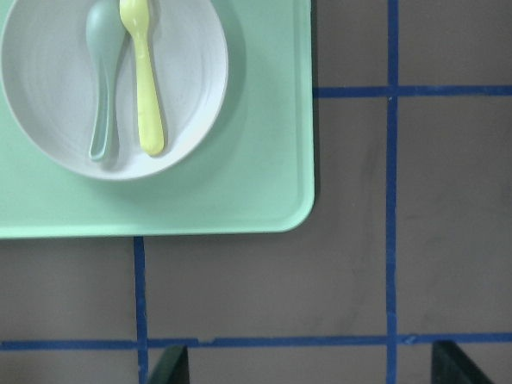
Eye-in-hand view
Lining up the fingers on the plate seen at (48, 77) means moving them 22 centimeters left and 16 centimeters up.
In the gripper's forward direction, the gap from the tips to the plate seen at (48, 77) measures 22 centimeters.
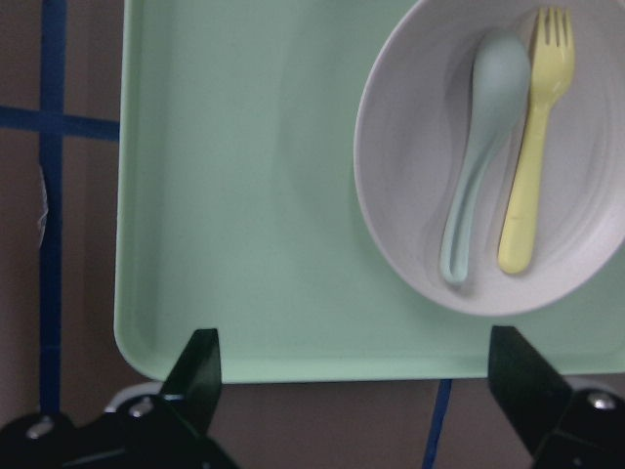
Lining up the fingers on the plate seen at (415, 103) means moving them 4 centimeters right and 9 centimeters up.
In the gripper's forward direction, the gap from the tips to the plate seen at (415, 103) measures 12 centimeters.
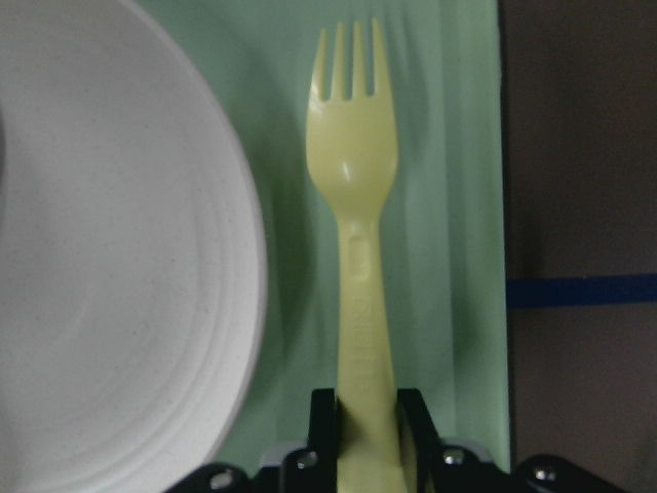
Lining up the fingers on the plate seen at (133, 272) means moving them 8 centimeters left and 5 centimeters up.
